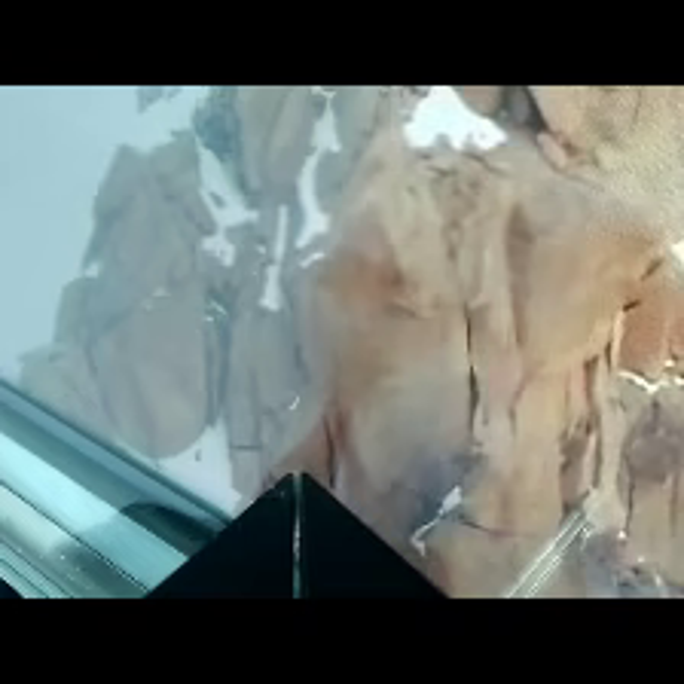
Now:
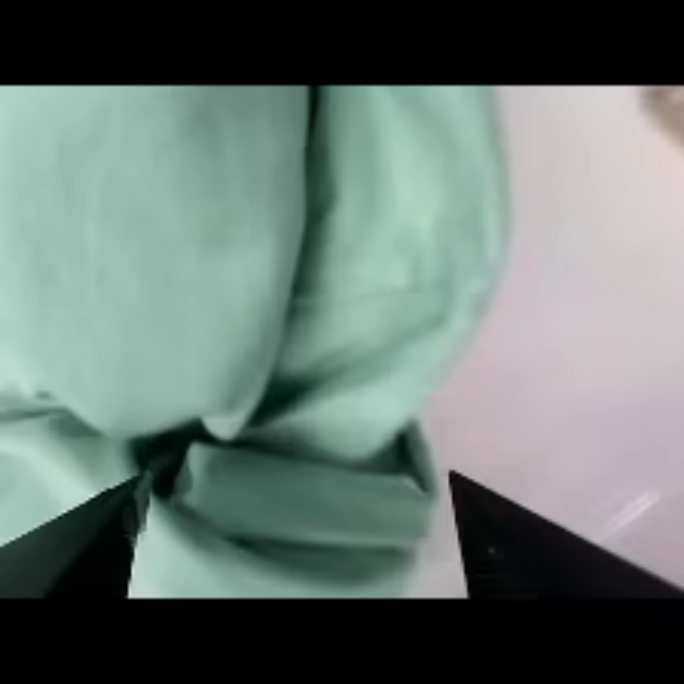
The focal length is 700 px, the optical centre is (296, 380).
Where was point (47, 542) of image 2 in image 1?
on the gripper
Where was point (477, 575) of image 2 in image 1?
on the gripper
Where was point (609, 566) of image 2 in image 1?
on the gripper
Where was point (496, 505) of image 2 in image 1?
on the gripper
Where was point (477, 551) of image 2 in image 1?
on the gripper
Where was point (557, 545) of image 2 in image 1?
on the gripper
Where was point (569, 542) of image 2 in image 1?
on the gripper
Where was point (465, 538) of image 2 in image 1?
on the gripper
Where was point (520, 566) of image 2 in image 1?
on the gripper
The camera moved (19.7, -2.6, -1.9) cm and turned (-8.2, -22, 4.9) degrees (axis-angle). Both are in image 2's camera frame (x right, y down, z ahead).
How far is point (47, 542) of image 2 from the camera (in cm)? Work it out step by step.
Same point in image 1: it moves with the camera, so can't triangulate
Depth ≈ 14.9 cm
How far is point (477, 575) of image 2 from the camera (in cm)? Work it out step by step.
Same point in image 1: it moves with the camera, so can't triangulate
Depth ≈ 17.2 cm
